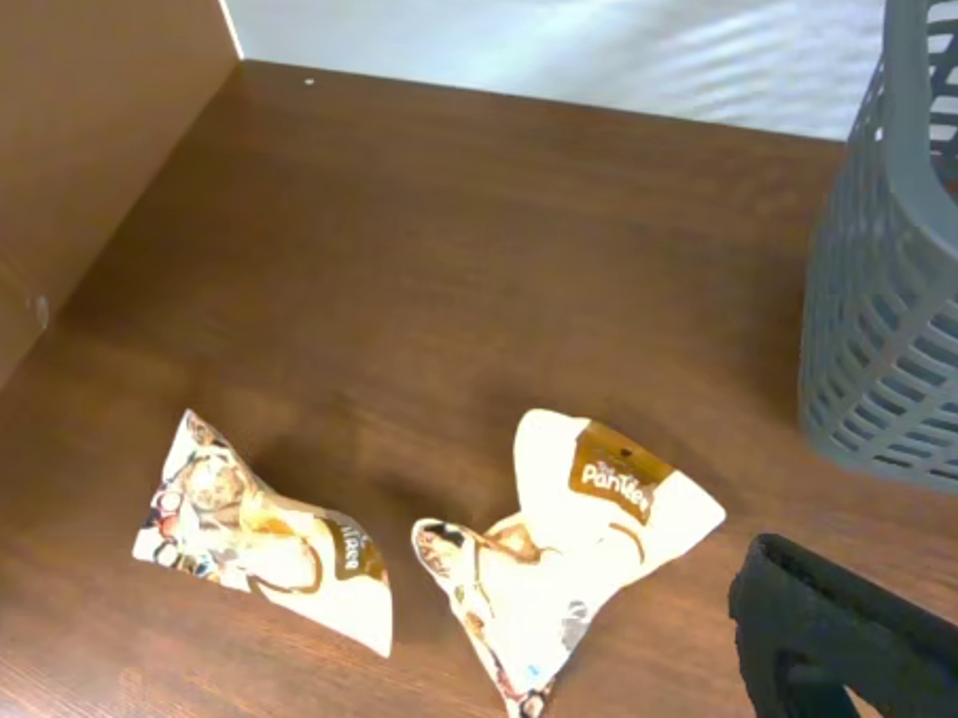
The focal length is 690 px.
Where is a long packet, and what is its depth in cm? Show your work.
Position in the image: (257, 541)
Edge pixels: (162, 484), (387, 573)
Size in pixels = √((387 - 162)² + (573 - 484)²) = 242 px
Physical size ≈ 18.0 cm
Distance from the camera = focal length · physical size / size in pixels = 690 · 18.0 / 242 = 51.3 cm
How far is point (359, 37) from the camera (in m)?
0.780
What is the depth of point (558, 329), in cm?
59.8
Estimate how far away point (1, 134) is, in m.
0.588
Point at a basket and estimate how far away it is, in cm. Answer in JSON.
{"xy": [931, 382], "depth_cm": 36.1}
